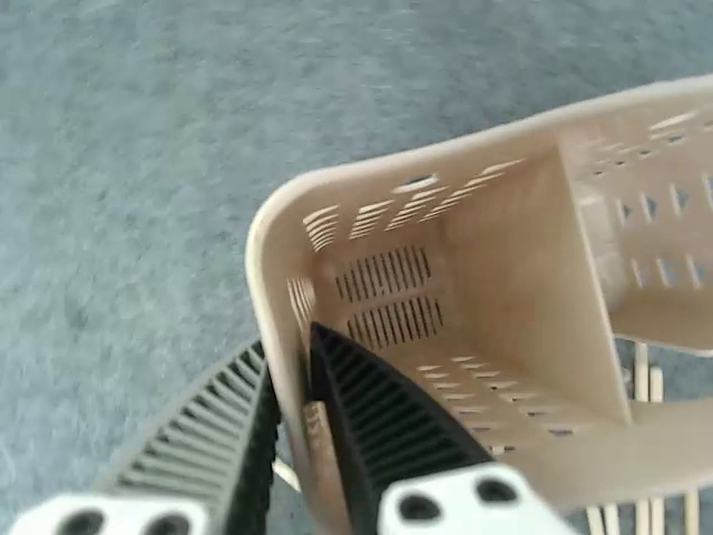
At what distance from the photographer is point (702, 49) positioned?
27.4 cm

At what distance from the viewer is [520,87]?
271mm

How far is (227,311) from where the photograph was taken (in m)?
0.252

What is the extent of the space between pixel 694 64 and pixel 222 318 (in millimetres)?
287

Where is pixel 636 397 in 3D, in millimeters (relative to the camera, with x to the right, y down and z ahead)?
(134, 61, 241)

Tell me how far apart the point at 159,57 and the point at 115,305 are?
138 mm

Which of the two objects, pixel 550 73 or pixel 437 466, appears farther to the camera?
pixel 550 73

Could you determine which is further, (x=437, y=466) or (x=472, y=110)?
(x=472, y=110)

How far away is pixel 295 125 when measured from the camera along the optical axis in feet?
0.886

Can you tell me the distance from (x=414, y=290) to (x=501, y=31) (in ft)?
0.503

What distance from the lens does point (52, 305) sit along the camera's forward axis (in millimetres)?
255

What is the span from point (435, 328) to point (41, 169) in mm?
222

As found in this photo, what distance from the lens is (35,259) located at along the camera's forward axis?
259 millimetres

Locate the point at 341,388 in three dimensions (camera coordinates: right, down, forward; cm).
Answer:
(-0.3, 2.5, 10.7)

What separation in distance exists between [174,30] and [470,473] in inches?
11.35

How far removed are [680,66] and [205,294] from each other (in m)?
0.282

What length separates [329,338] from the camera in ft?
0.421

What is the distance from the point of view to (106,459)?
0.241 metres

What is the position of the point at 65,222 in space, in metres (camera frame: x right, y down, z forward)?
(-0.151, -0.025, 0.262)

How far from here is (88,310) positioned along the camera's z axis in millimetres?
254

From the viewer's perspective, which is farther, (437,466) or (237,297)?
(237,297)
